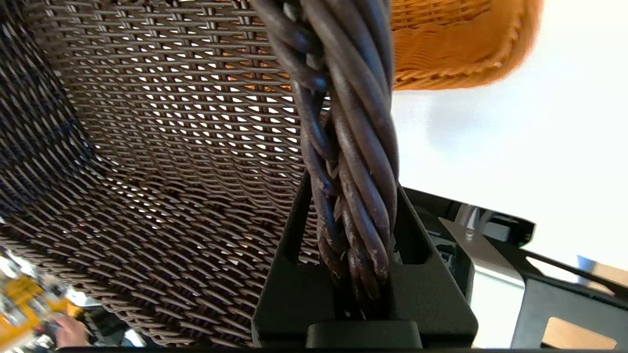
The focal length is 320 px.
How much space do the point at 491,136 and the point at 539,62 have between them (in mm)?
80

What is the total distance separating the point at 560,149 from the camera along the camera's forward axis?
30.0 centimetres

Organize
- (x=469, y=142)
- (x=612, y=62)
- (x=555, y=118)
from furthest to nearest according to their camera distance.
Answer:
1. (x=469, y=142)
2. (x=555, y=118)
3. (x=612, y=62)

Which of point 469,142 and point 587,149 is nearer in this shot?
point 587,149

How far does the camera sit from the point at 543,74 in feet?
0.93

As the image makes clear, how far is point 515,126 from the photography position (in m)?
0.32

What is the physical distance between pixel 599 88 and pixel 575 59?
0.105 ft

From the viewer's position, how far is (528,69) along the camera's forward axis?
0.29 m

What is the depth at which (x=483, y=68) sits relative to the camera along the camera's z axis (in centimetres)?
19.6

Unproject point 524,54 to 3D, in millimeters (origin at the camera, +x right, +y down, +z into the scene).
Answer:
(123, -72, 184)

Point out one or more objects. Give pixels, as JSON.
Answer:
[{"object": "orange-tan basket", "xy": [451, 44]}]

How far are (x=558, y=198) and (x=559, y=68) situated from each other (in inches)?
5.08

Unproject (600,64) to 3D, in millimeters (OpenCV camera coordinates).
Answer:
(234, -93, 259)

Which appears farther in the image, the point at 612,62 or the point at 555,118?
the point at 555,118

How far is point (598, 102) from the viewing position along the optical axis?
0.27m

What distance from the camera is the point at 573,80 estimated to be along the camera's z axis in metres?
0.27

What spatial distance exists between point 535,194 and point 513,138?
0.215ft

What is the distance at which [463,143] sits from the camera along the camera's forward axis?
355 millimetres
